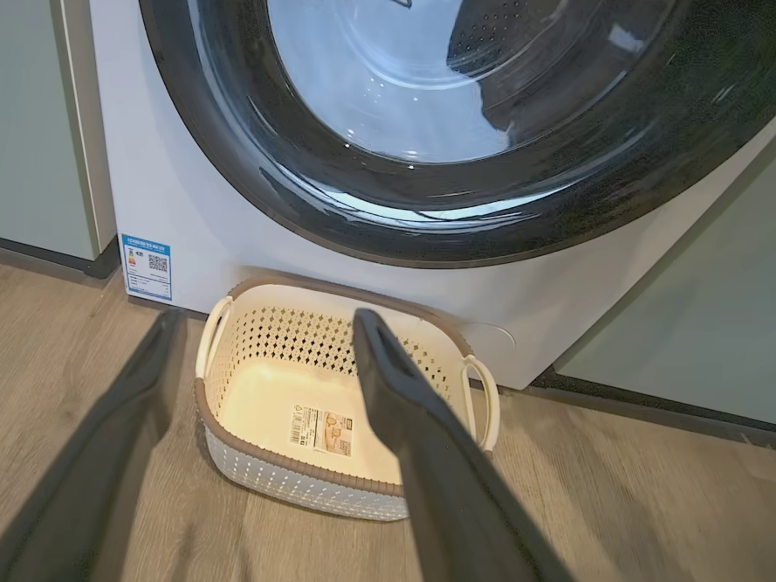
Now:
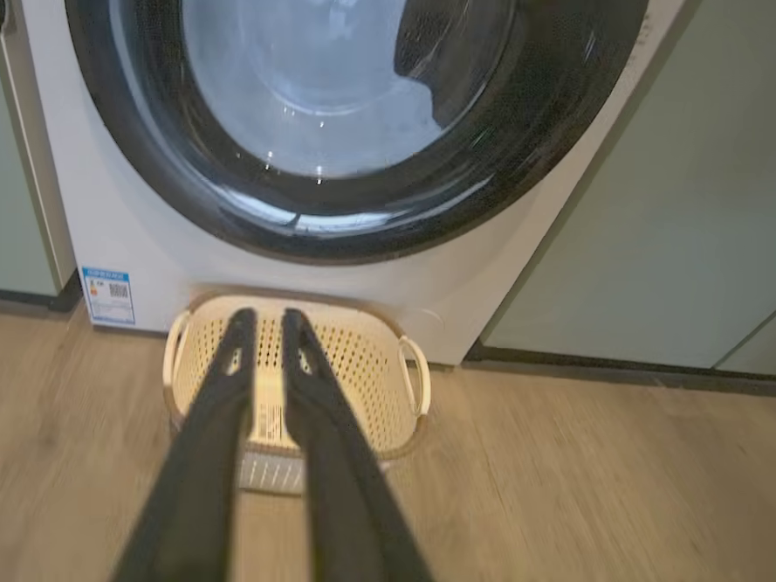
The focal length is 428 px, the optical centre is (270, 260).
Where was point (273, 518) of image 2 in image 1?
[296, 531]
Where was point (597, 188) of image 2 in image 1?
[736, 211]
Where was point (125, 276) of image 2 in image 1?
[166, 249]
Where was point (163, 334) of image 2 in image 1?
[201, 315]
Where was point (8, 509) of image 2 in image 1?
[21, 481]
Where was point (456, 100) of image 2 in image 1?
[587, 82]
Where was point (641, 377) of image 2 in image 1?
[724, 430]
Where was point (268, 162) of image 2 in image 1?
[348, 141]
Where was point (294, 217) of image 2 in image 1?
[362, 205]
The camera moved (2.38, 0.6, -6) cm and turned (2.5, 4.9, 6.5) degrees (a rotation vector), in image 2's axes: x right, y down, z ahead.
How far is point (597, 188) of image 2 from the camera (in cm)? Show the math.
Match in image 1: (736, 211)
Lens distortion: too large to triangulate
Estimated depth ≈ 47.5 cm
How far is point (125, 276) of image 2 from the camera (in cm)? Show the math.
Match in image 1: (166, 249)
Lens distortion: small
Corrected for the turn = (166, 249) rotated by (-2.5, -4.9, -6.5) degrees = (127, 282)
Parallax in y = 282 - 276 = 6 px, too small to triangulate
Estimated depth ≈ 61.2 cm
